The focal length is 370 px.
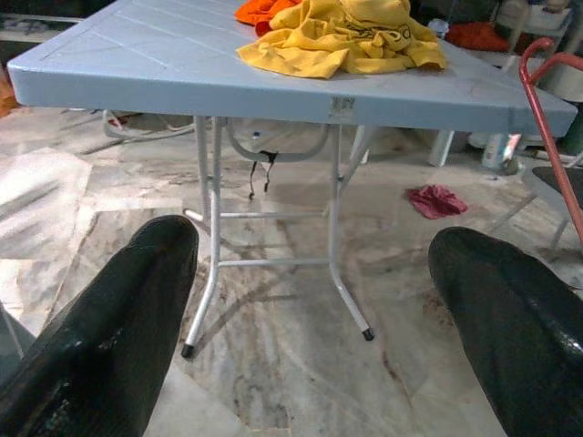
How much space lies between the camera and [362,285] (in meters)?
1.21

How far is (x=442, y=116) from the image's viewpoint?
506 mm

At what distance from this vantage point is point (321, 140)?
1.01 metres

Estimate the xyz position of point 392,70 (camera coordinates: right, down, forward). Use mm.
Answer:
(152, -232, 580)

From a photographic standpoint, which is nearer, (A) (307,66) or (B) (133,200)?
(A) (307,66)

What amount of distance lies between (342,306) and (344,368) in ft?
0.67

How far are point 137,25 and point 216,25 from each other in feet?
0.48

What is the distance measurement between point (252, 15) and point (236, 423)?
88.5 centimetres

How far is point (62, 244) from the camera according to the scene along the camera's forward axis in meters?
1.21

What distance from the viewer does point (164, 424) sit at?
0.82 metres

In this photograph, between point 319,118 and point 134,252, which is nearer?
point 134,252

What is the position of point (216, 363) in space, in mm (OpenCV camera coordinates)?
(-203, 375, 944)

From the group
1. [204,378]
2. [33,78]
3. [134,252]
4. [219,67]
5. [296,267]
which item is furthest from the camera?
[296,267]

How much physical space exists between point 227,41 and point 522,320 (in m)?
0.65

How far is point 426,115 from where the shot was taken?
501 millimetres

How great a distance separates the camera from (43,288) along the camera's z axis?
3.489 feet

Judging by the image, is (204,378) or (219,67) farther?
(204,378)

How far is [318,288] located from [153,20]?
2.773 ft

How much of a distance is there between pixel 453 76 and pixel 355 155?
358mm

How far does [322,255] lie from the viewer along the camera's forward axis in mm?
1304

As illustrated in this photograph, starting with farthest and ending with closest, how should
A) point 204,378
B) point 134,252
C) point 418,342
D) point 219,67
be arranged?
1. point 418,342
2. point 204,378
3. point 219,67
4. point 134,252

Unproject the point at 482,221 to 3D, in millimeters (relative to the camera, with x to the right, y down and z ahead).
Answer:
(804, 17, 1583)

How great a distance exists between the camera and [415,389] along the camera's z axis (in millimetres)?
951
